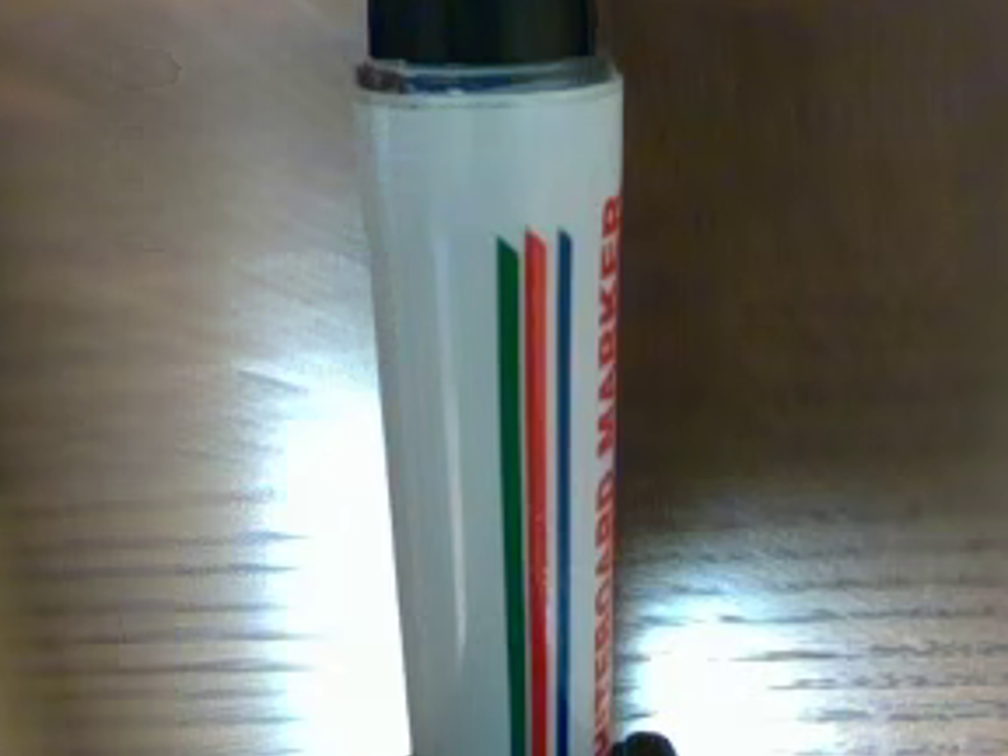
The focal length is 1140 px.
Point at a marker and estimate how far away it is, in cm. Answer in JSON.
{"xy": [491, 82], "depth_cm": 6.2}
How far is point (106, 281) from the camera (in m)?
0.12
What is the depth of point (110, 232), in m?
0.12
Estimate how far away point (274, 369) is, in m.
0.12
